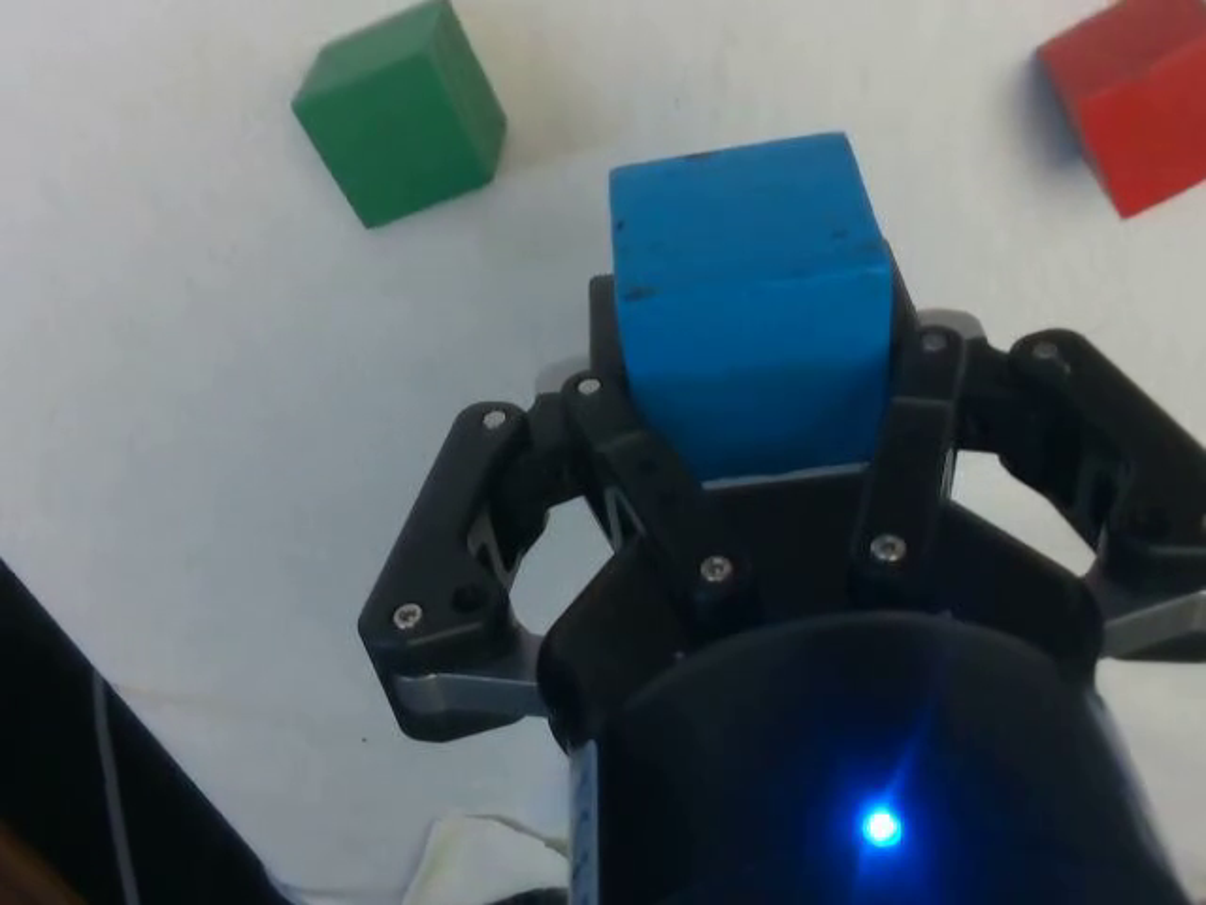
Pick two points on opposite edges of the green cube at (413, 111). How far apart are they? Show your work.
Physical size ≈ 6.6 cm
Edge pixels: (321, 156), (484, 77)
Apparent size = √((484 - 321)² + (156 - 77)²) = 181 px
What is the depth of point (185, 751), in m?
0.701
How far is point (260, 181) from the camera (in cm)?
44.6
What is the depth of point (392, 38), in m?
0.380
